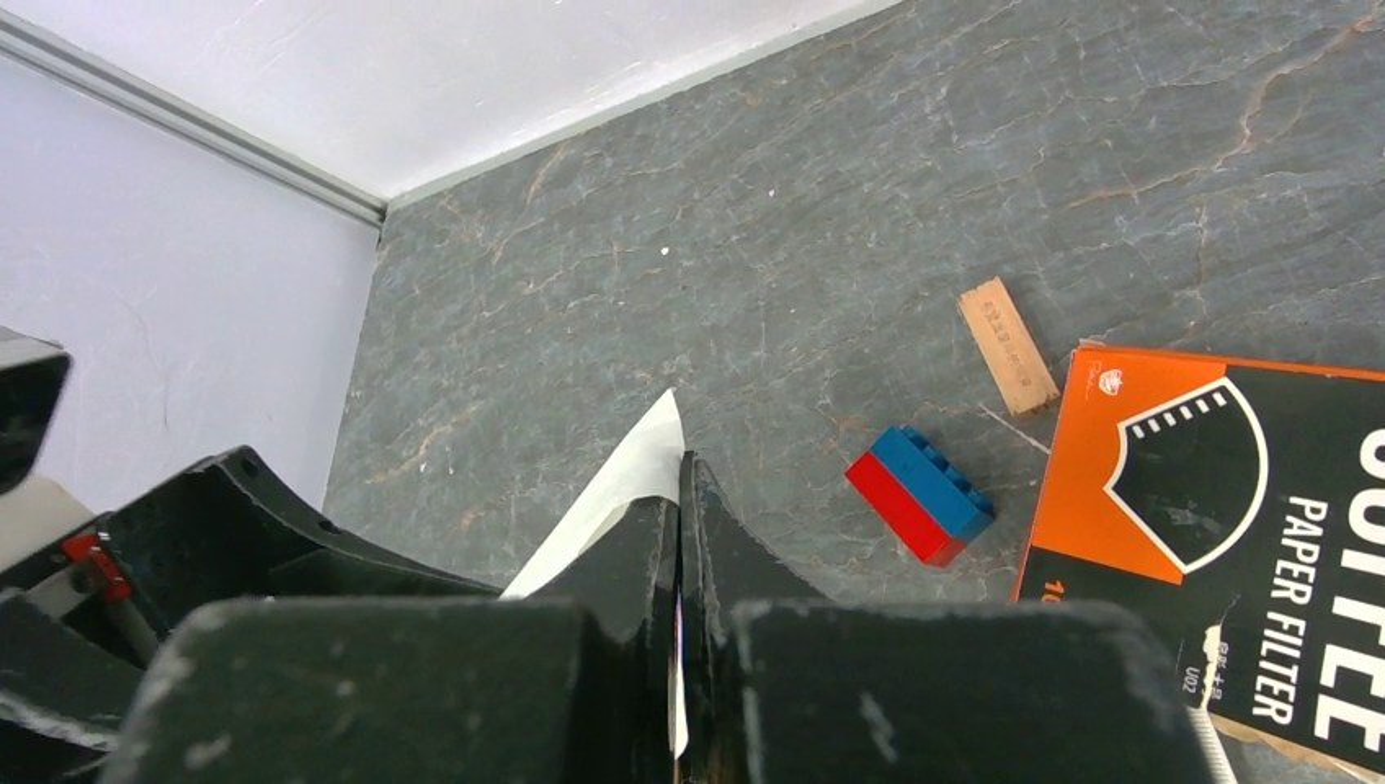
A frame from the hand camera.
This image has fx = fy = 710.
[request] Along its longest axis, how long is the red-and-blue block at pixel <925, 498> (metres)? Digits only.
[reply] 0.066
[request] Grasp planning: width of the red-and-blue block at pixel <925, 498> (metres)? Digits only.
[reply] 0.043
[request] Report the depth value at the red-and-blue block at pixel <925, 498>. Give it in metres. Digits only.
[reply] 0.354
